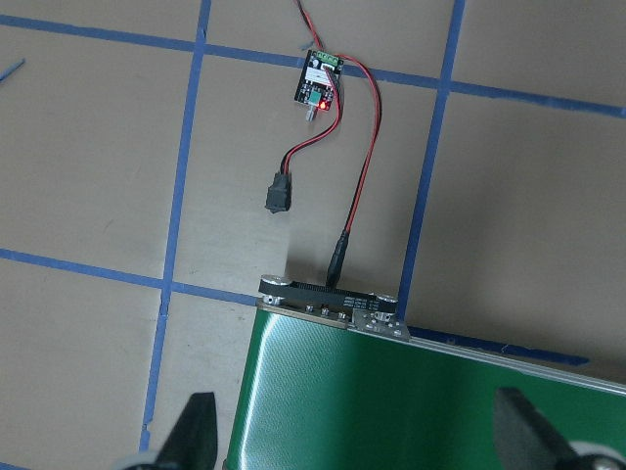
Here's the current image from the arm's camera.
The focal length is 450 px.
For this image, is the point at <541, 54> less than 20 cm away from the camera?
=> no
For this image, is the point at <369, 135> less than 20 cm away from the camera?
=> no
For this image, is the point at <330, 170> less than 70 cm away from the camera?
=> yes
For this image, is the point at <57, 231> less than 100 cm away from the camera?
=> yes
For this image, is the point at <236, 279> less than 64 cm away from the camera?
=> yes
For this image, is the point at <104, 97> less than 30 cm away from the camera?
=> no
